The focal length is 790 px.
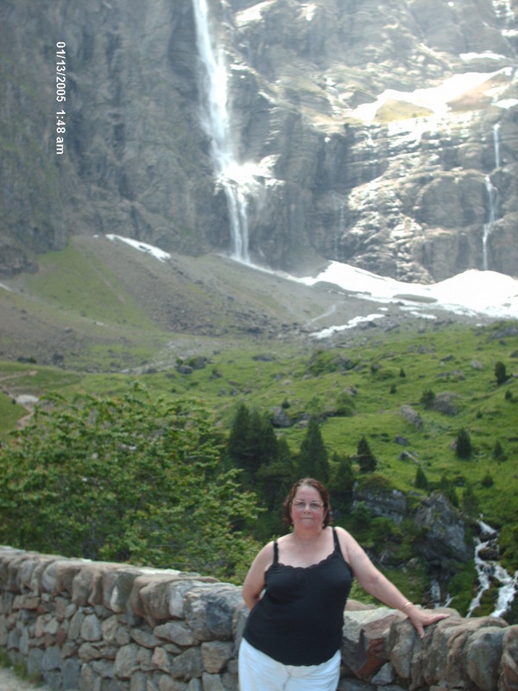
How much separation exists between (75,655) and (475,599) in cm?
3995

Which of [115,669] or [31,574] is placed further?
[31,574]

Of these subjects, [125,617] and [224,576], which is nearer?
[125,617]

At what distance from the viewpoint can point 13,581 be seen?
12539 mm

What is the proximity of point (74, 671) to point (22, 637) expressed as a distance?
1732mm

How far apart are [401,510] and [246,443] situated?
15.7 meters

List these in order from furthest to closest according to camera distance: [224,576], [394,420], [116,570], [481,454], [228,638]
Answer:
[394,420], [481,454], [224,576], [116,570], [228,638]

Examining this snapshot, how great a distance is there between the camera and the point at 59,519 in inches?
779

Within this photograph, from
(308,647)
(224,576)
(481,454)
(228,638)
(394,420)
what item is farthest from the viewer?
(394,420)

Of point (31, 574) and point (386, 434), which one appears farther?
point (386, 434)

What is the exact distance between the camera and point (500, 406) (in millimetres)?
76438

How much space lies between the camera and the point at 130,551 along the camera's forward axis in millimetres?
19703

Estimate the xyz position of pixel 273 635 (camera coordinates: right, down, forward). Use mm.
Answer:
(122, 2485, 6781)

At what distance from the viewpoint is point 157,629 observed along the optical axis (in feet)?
30.6

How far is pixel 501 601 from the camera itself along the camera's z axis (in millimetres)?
44812

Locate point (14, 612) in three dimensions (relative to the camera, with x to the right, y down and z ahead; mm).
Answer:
(-3882, 4238, 12539)

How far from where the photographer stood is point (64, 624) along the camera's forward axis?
36.7 feet

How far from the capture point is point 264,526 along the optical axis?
175 ft

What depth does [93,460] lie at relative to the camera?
20750 mm

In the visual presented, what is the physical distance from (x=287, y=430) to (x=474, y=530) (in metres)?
27.4

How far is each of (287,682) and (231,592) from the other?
2.12 meters

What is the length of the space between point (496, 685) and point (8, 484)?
18246mm

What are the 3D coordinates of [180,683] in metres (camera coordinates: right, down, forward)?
(-0.89, 3.87, 9.05)
